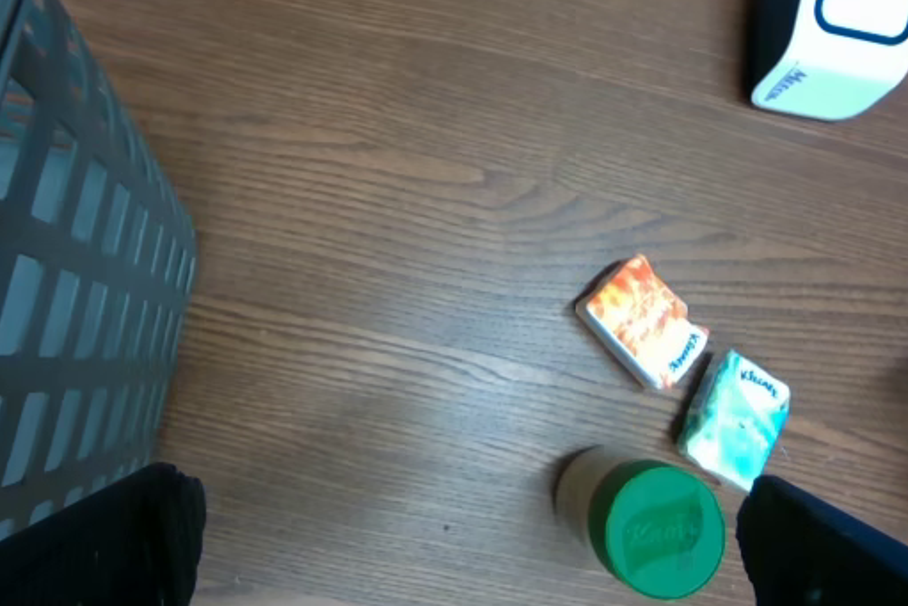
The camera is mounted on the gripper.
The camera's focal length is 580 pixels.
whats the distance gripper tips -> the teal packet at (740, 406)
32.4 centimeters
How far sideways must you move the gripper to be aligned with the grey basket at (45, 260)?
Left: 11.5 centimeters
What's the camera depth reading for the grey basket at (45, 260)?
15.8 centimeters
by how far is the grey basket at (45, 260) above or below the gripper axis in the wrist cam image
Up: 1.1 centimeters
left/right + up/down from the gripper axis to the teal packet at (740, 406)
Right: 17.5 centimeters / down: 15.2 centimeters
